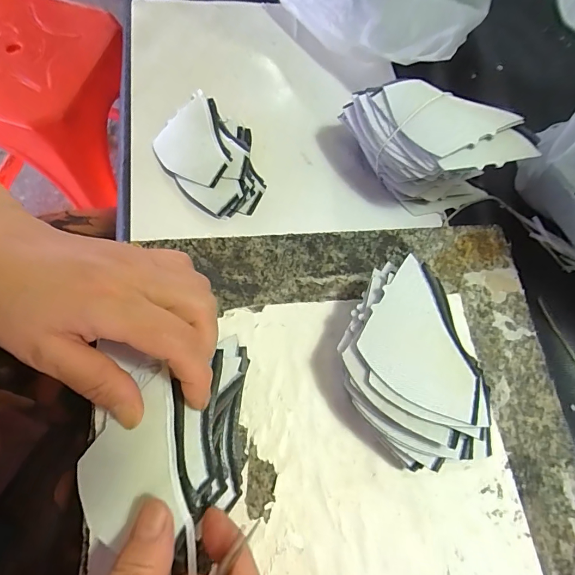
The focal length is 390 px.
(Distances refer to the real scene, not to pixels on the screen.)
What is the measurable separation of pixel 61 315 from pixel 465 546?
253mm

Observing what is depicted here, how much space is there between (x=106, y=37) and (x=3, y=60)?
0.586 ft

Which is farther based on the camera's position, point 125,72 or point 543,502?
point 125,72

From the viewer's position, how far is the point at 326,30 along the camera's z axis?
0.37 meters

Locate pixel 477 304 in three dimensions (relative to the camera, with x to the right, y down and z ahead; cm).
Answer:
(13.7, 1.2, 28.0)

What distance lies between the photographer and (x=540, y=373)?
0.871 feet

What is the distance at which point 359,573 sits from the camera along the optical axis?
0.22 meters

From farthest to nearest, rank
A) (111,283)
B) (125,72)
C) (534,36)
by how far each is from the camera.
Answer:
(534,36) → (125,72) → (111,283)

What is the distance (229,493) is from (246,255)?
152 millimetres

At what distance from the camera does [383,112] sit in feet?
0.95

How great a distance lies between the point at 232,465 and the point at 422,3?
1.277ft

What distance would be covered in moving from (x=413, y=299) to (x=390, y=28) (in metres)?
0.25

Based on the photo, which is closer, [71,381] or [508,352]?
[71,381]

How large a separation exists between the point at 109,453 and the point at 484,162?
0.30m

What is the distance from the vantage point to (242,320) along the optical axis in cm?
26.3

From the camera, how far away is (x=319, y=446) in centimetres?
23.9

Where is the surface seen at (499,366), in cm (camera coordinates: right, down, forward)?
(14.4, 5.4, 26.5)

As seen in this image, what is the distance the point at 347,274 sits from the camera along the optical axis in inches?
11.08

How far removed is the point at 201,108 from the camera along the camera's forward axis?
34.9 cm

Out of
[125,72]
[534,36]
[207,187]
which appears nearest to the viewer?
[207,187]

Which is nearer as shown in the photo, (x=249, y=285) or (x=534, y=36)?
(x=249, y=285)

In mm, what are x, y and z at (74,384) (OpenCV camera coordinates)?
(-108, 49, 199)

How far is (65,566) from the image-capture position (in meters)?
0.32
